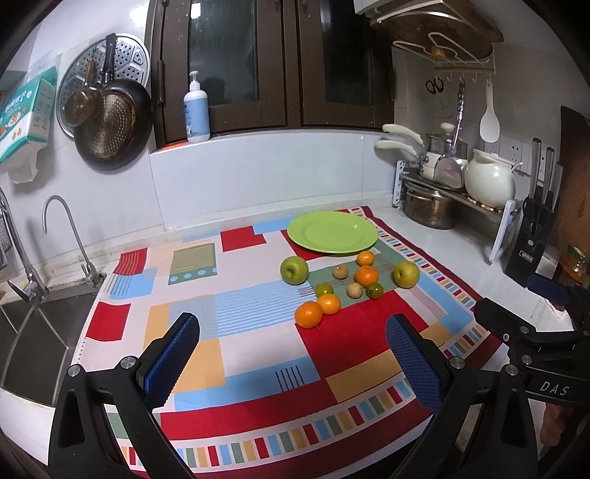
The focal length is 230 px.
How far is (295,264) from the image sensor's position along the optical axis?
0.382 metres

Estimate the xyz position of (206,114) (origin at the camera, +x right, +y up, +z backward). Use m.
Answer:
(-0.207, 0.328, -0.448)

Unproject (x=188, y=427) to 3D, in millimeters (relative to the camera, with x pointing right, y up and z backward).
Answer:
(-118, -200, -177)

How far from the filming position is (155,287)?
394mm

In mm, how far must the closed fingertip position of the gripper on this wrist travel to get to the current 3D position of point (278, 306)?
233

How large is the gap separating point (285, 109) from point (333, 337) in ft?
1.907

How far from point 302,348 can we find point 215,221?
1.320ft

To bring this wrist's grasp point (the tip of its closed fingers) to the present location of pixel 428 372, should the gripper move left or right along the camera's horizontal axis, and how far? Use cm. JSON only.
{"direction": "right", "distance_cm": 5.0}

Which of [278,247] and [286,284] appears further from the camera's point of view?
[278,247]

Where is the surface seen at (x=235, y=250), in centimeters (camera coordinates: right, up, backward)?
(-13.1, -0.1, -51.1)

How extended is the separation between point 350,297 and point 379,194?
470 mm

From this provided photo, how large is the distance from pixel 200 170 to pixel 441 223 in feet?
2.235

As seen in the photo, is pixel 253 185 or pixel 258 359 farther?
pixel 253 185

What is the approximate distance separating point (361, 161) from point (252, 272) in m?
0.468

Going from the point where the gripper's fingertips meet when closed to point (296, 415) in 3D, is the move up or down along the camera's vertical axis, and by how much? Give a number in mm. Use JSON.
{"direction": "down", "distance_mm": 147}

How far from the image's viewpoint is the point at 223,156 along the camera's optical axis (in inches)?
19.62

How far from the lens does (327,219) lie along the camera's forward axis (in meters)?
0.613

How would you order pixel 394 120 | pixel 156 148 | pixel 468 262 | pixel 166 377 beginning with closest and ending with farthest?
pixel 166 377 < pixel 468 262 < pixel 156 148 < pixel 394 120

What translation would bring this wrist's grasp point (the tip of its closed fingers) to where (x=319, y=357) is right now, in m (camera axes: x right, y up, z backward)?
(0.036, -0.105, -0.139)

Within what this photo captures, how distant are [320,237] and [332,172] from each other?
0.693 feet

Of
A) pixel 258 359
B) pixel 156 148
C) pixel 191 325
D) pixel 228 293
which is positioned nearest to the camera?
pixel 191 325

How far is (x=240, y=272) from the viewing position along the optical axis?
1.428 feet

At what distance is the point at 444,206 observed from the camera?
1.760ft

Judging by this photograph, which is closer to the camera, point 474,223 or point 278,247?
point 278,247

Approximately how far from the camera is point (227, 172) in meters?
0.522

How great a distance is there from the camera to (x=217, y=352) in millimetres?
277

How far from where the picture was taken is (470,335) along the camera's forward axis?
257 millimetres
